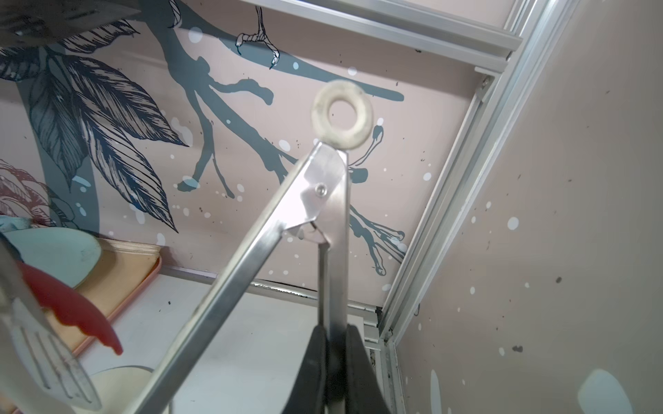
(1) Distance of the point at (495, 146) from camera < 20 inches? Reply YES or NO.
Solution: YES.
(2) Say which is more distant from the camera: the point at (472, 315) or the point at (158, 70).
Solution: The point at (158, 70).
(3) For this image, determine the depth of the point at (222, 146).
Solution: ~14.8 inches.
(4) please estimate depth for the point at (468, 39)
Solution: ~9.3 inches.
